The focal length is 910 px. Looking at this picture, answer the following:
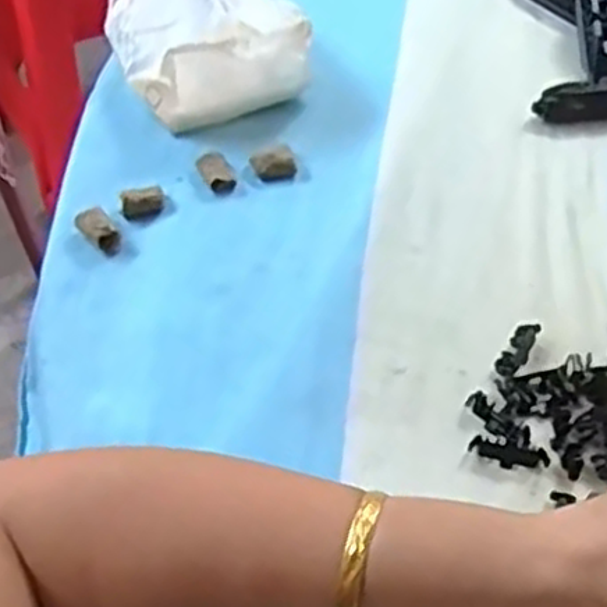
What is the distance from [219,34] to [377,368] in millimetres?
229

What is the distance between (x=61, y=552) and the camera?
308mm

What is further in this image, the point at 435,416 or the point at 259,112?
the point at 259,112

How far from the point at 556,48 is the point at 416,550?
426 mm

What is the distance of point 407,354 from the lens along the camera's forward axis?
45.4 centimetres

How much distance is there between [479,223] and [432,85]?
0.118 meters

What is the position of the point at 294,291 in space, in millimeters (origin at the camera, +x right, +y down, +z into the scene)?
(-5, -5, 480)

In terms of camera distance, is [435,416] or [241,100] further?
[241,100]

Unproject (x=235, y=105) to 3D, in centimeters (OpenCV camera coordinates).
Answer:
(-4.0, -11.5, 56.4)

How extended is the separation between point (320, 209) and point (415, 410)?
0.144 metres

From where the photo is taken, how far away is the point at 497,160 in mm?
553

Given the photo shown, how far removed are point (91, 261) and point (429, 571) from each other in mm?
278

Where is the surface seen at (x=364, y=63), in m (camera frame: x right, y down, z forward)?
(0.038, -0.150, 0.611)

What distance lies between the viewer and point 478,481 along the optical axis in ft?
1.340

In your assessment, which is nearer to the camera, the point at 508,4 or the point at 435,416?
the point at 435,416

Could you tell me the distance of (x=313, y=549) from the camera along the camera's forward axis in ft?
1.019

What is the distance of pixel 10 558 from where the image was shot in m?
0.311

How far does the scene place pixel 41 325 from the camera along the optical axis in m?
0.479

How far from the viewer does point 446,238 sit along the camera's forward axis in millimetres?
509

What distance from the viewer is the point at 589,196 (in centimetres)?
53.4

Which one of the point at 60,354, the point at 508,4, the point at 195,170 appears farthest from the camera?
the point at 508,4

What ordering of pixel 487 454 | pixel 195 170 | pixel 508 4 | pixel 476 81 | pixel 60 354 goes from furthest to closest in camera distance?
pixel 508 4 → pixel 476 81 → pixel 195 170 → pixel 60 354 → pixel 487 454
